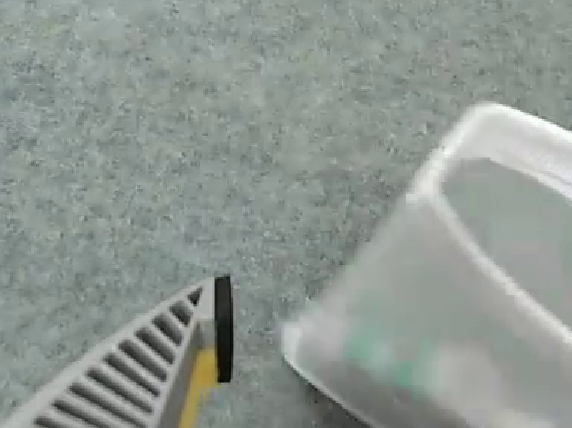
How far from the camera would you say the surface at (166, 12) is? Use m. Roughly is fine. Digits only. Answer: 0.34
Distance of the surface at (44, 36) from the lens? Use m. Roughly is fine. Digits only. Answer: 0.32
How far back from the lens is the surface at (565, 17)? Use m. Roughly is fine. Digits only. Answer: 0.44
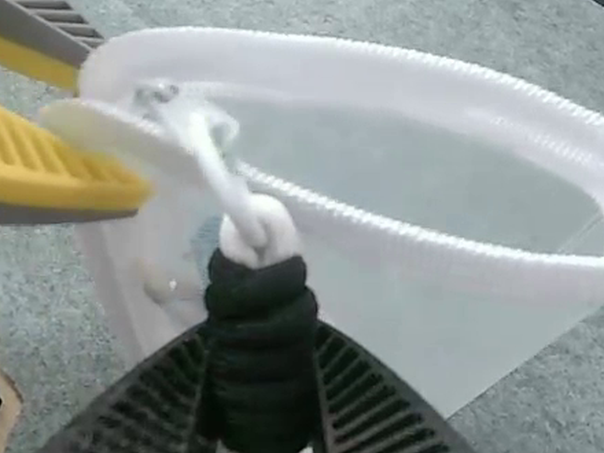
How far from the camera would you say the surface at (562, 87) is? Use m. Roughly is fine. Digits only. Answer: 0.44
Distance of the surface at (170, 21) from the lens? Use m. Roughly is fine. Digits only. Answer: 0.44
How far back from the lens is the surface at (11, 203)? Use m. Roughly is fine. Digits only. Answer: 0.11
